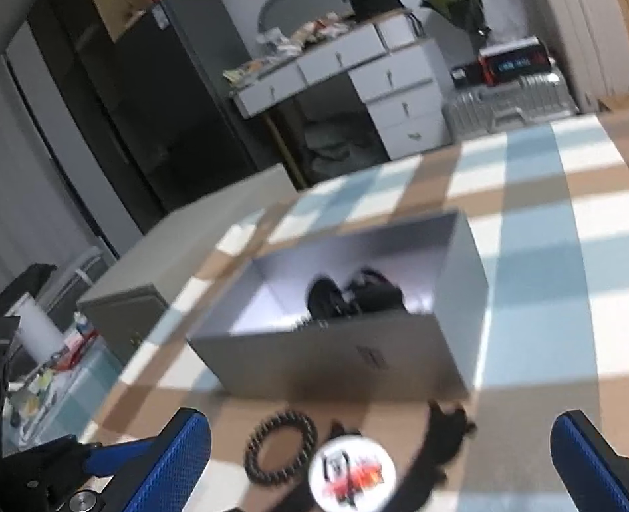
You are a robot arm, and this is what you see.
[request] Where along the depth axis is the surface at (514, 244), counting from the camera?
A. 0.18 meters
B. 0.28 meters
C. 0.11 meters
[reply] B
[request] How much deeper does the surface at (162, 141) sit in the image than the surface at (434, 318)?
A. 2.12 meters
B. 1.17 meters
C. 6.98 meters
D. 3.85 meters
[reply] A
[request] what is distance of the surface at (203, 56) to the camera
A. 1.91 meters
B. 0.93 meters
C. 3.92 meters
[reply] A
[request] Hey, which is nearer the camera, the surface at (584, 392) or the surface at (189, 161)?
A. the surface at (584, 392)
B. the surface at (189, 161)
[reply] A
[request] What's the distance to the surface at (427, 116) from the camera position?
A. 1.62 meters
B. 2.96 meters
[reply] A
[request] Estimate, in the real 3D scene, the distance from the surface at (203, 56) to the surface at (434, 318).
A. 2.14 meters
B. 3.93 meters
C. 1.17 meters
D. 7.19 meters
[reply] A
